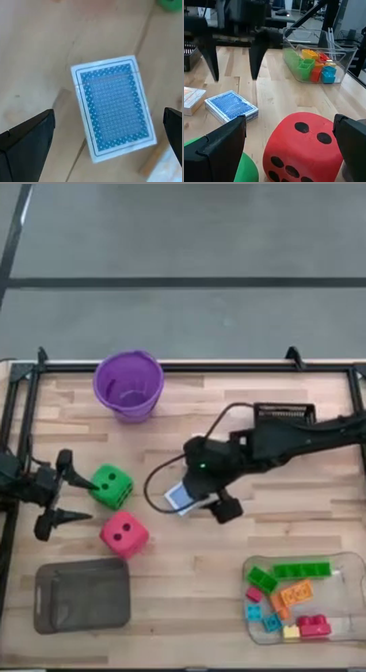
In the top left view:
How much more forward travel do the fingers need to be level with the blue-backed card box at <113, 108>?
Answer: 4.3 cm
